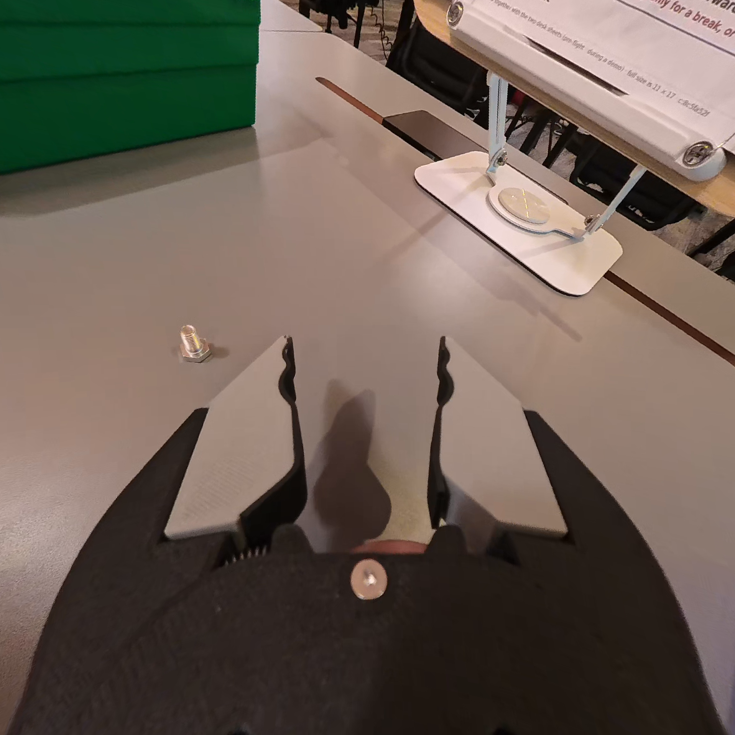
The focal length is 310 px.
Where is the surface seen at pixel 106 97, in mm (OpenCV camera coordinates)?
(-190, -197, 225)

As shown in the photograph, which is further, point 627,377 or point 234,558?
point 627,377

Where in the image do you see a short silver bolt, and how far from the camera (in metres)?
(192, 347), 0.172 metres

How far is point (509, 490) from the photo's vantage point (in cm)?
6.8

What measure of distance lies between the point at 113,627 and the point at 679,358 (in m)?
0.404

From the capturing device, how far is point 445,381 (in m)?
0.105

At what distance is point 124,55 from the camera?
216 millimetres

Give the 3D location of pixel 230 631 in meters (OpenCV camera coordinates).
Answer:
(-0.019, 0.038, 0.044)

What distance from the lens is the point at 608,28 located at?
0.190 metres

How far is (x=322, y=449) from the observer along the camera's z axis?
0.168m

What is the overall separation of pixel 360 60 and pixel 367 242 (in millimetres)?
470

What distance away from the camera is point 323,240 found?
0.257 m

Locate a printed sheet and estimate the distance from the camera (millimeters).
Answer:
(596, 51), 196 millimeters

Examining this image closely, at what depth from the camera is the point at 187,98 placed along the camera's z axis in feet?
0.863

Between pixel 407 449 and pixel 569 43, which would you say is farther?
pixel 569 43

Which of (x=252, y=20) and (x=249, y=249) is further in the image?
(x=252, y=20)

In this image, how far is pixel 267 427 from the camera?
8.4 cm

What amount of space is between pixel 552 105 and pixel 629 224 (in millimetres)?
295

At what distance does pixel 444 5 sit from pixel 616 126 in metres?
0.172
